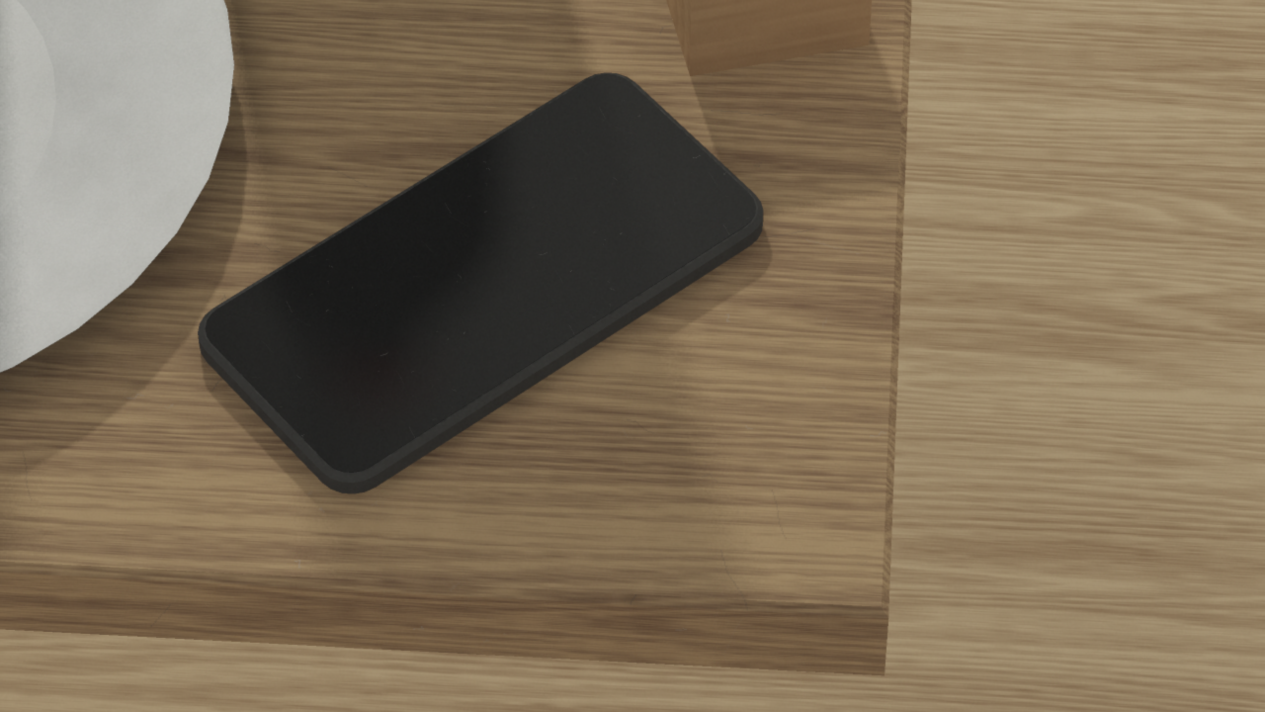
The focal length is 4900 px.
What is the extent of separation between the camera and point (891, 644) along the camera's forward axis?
2.037 metres

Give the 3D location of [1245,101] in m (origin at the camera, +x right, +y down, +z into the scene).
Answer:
(0.277, -0.115, 2.216)

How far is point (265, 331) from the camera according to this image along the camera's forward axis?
4.179ft

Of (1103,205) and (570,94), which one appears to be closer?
(570,94)

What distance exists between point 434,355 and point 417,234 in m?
0.040

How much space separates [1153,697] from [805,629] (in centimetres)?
80.4

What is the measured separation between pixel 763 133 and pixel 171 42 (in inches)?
6.39

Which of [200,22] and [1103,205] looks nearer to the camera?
[200,22]

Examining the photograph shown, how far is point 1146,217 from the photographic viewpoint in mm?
2175

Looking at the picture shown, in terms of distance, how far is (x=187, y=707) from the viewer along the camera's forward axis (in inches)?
79.43

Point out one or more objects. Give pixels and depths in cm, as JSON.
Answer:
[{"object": "phone", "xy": [478, 281], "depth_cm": 128.4}]

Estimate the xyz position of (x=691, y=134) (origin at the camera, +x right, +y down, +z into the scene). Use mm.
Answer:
(16, -59, 1316)

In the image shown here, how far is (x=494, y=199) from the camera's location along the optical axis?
1.301 meters

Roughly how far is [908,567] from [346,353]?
2.685 ft

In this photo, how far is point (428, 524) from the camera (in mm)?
1247

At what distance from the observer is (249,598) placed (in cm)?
124.2

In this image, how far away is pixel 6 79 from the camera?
4.369 feet
